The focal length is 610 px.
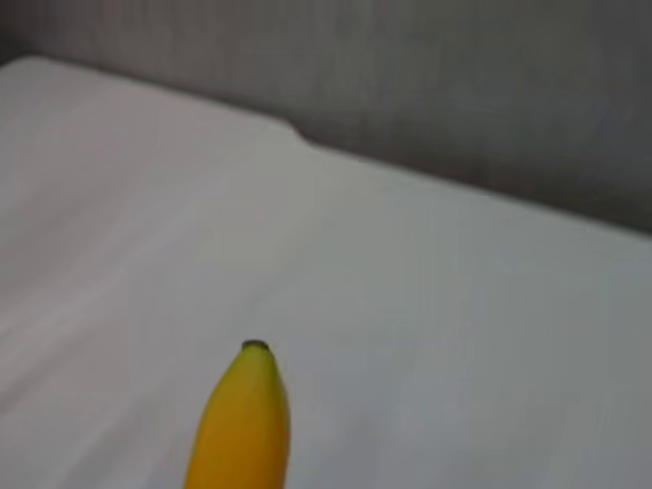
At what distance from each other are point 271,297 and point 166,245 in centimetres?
10.4

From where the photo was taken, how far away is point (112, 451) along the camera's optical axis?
0.337m

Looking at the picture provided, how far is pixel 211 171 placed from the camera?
1.839ft

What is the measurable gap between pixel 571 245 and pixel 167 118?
1.338 feet

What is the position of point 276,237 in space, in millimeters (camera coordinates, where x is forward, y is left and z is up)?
(488, 45, 6)

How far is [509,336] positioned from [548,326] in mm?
28

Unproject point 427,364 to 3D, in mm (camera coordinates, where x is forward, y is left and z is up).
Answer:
(394, -60, -75)

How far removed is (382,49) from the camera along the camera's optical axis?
0.513m

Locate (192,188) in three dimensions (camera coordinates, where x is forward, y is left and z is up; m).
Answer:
(0.540, 0.123, 0.050)

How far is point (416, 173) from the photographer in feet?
1.845

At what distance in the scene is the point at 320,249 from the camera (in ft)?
1.566

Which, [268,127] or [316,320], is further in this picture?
[268,127]

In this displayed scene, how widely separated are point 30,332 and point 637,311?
40.3 centimetres

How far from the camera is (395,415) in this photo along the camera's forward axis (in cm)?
36.4

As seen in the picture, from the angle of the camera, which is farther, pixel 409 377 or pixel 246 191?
pixel 246 191

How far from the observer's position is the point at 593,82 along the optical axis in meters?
0.443

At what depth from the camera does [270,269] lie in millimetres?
460

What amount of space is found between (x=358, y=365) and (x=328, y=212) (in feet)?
0.524

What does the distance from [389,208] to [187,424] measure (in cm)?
24.8

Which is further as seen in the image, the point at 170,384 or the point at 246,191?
the point at 246,191

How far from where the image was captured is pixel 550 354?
39.6 cm
